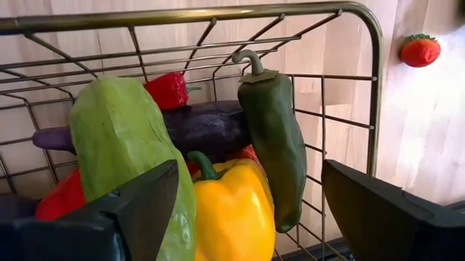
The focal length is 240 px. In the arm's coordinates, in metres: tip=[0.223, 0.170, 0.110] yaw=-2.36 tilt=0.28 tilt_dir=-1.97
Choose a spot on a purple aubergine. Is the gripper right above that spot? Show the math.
Purple aubergine: at (207, 129)
Where the gripper would land: (218, 129)
Offset right in the image ≈ -0.008 m
Offset up in the image ≈ 0.000 m
Image right, in the arm's axes = (cos(yaw), sin(yaw)) = (cos(-2.36), sin(-2.36)) = (-0.710, -0.704)
Image up, in the arm's axes = (-sin(yaw), cos(yaw)) = (0.704, -0.710)
Move = offset right * image right + offset up * image up = -0.008 * (-0.710, -0.704) + 0.000 * (0.704, -0.710) = (0.006, 0.006) m
Goal = tip + move = (0.223, 0.170) + (0.006, 0.006) = (0.229, 0.176) m
Length of the move = sqrt(0.006^2 + 0.006^2) = 0.008 m
Lined up (within 0.02 m)? 0.008 < 0.02, so yes
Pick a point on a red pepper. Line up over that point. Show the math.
Red pepper: at (168, 90)
Where the gripper would land: (218, 129)
Offset right in the image ≈ -0.035 m
Offset up in the image ≈ 0.028 m
Image right, in the arm's axes = (cos(yaw), sin(yaw)) = (cos(-2.36), sin(-2.36)) = (-0.710, -0.704)
Image up, in the arm's axes = (-sin(yaw), cos(yaw)) = (0.704, -0.710)
Move = offset right * image right + offset up * image up = -0.035 * (-0.710, -0.704) + 0.028 * (0.704, -0.710) = (0.045, 0.005) m
Goal = tip + move = (0.223, 0.170) + (0.045, 0.005) = (0.268, 0.175) m
Length of the move = sqrt(0.045^2 + 0.005^2) = 0.045 m
Lined up already (within 0.02 m)? 0.045 >= 0.02, so no
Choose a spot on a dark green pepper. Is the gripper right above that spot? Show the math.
Dark green pepper: at (265, 89)
Where the gripper would land: (218, 129)
Offset right in the image ≈ 0.023 m
Offset up in the image ≈ 0.033 m
Image right, in the arm's axes = (cos(yaw), sin(yaw)) = (cos(-2.36), sin(-2.36)) = (-0.710, -0.704)
Image up, in the arm's axes = (-sin(yaw), cos(yaw)) = (0.704, -0.710)
Move = offset right * image right + offset up * image up = 0.023 * (-0.710, -0.704) + 0.033 * (0.704, -0.710) = (0.007, -0.040) m
Goal = tip + move = (0.223, 0.170) + (0.007, -0.040) = (0.230, 0.130) m
Length of the move = sqrt(0.007^2 + (-0.040)^2) = 0.041 m
Lined up (within 0.02 m)? 0.041 >= 0.02, so no
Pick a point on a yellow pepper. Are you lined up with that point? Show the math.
Yellow pepper: at (235, 221)
Where the gripper would land: (218, 129)
Offset right in the image ≈ -0.001 m
Offset up in the image ≈ -0.045 m
Image right, in the arm's axes = (cos(yaw), sin(yaw)) = (cos(-2.36), sin(-2.36)) = (-0.710, -0.704)
Image up, in the arm's axes = (-sin(yaw), cos(yaw)) = (0.704, -0.710)
Move = offset right * image right + offset up * image up = -0.001 * (-0.710, -0.704) + (-0.045) * (0.704, -0.710) = (-0.031, 0.033) m
Goal = tip + move = (0.223, 0.170) + (-0.031, 0.033) = (0.192, 0.203) m
Length of the move = sqrt((-0.031)^2 + 0.033^2) = 0.045 m
Lined up (within 0.02 m)? 0.045 >= 0.02, so no
